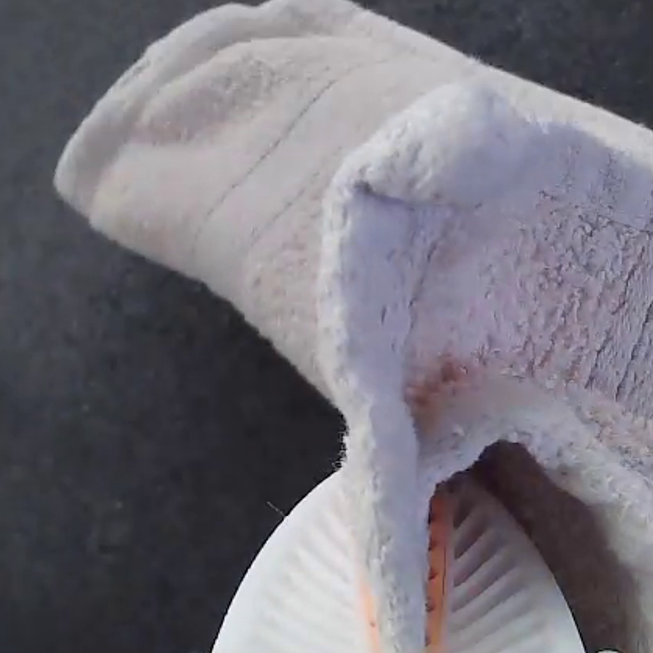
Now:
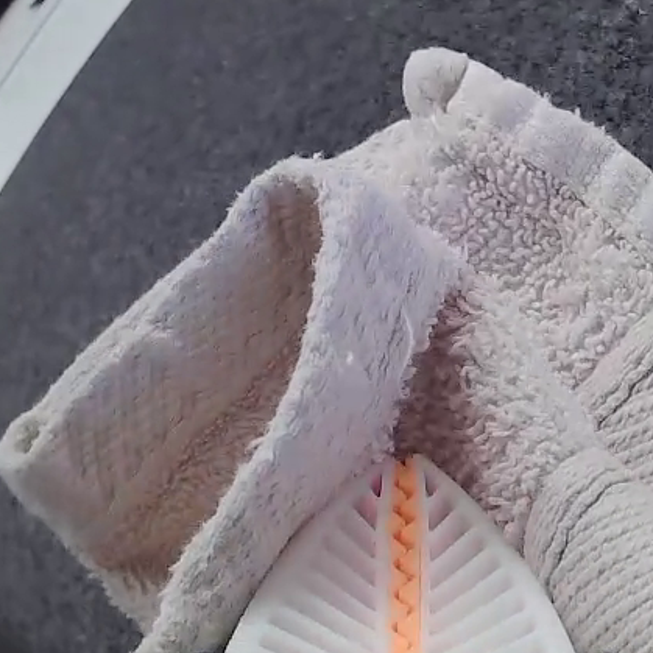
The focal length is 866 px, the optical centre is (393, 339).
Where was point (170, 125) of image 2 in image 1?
[58, 25]
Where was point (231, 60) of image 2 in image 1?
out of view
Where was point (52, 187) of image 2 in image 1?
out of view
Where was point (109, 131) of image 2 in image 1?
[7, 43]
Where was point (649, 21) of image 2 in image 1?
out of view
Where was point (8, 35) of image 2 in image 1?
out of view
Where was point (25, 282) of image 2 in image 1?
out of view
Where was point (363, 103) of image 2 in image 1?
out of view
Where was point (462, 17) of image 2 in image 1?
out of view
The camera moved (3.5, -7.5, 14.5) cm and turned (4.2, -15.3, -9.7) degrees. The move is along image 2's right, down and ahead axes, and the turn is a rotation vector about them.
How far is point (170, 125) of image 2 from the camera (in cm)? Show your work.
Same point in image 1: (58, 25)
Lens distortion: too large to triangulate
Estimated depth ≈ 25.5 cm
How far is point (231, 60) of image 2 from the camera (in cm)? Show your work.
Same point in image 1: out of view, so can't triangulate
Estimated depth ≈ 24.6 cm
